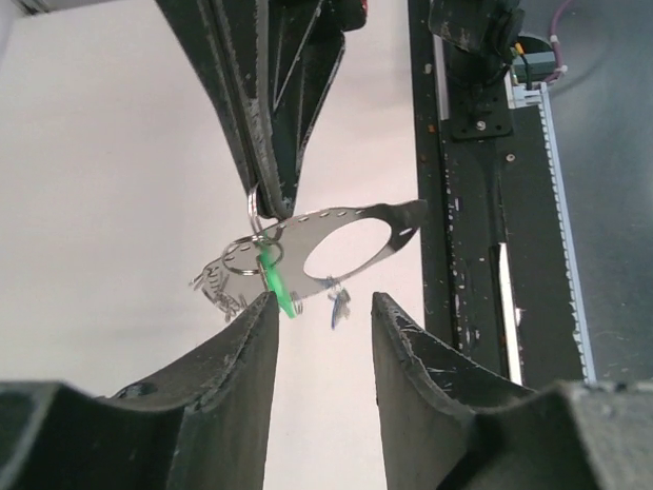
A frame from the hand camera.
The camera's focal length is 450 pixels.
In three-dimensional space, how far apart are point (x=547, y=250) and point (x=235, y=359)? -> 47.8 cm
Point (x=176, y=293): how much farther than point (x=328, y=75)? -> 39.5 cm
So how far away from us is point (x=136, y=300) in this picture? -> 58.6 cm
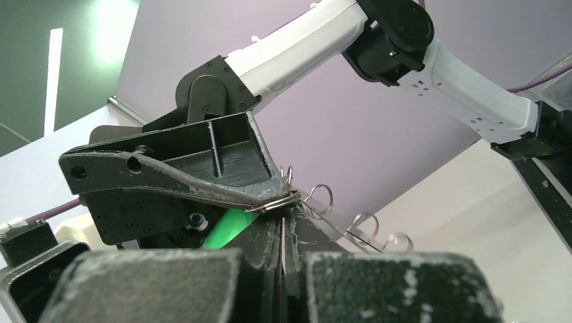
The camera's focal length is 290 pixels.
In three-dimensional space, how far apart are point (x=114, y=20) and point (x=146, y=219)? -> 288.5 cm
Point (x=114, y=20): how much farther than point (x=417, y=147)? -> 156.7 cm
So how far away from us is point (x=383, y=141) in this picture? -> 84.9 cm
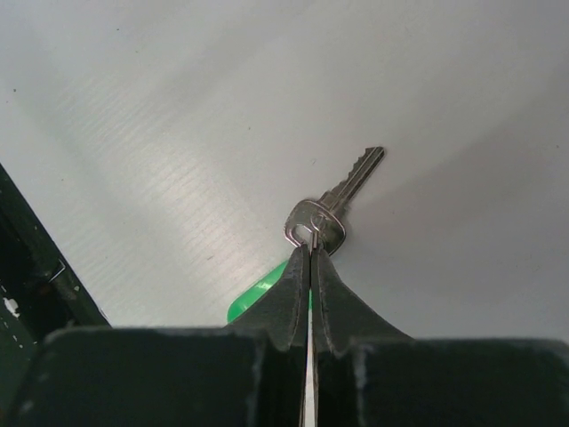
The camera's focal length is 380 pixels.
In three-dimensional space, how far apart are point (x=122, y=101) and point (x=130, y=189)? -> 4.0 cm
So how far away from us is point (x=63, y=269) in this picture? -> 19.6 cm
